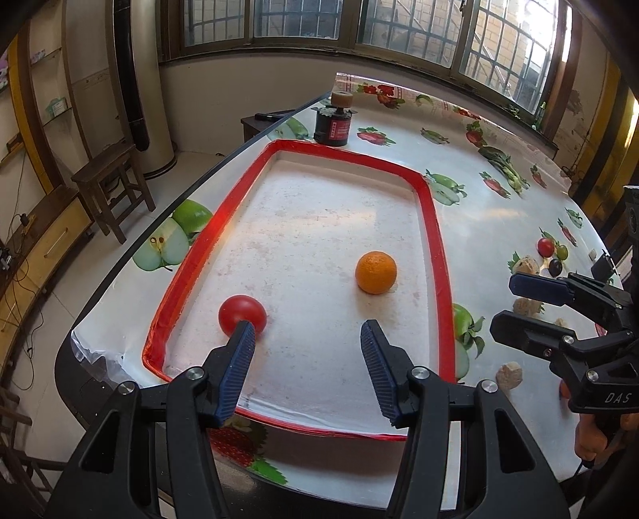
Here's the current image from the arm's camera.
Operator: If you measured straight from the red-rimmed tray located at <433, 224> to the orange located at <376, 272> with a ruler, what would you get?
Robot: 11 cm.
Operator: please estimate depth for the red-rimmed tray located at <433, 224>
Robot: 23 cm.
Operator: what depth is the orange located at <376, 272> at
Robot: 18 cm.
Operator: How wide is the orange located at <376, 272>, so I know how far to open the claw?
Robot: 3 cm.
